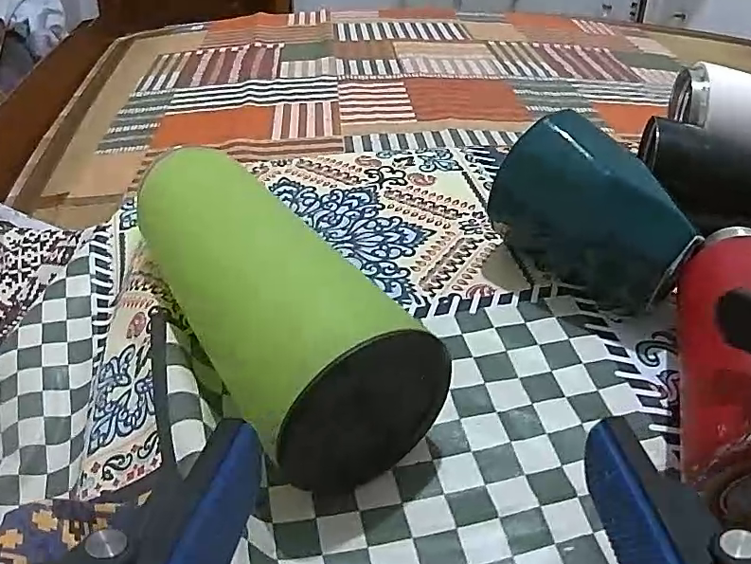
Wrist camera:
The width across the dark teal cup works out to 9.2 centimetres.
